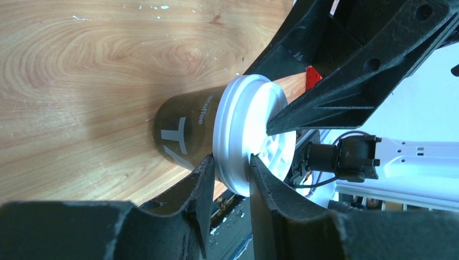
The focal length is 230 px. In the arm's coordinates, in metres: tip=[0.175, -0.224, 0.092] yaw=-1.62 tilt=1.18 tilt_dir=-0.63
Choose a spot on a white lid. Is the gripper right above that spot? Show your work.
White lid: at (254, 99)
Where the gripper would land: (183, 154)
Offset right in the image ≈ 0.004 m
Offset up in the image ≈ 0.037 m
Image right, in the arm's axes = (cos(yaw), sin(yaw)) = (cos(-1.62), sin(-1.62)) = (-0.049, -0.999)
Image up, in the arm's axes = (-sin(yaw), cos(yaw)) = (0.999, -0.049)
Move = offset right × image right + offset up × image up = 0.004 × (-0.049, -0.999) + 0.037 × (0.999, -0.049) = (0.037, -0.006) m
New position = tip + move = (0.175, -0.224) + (0.037, -0.006) = (0.212, -0.230) m
Distance to move = √(0.037² + (-0.006)²) = 0.037 m
Lined up (within 0.02 m)? 0.037 ≥ 0.02, so no
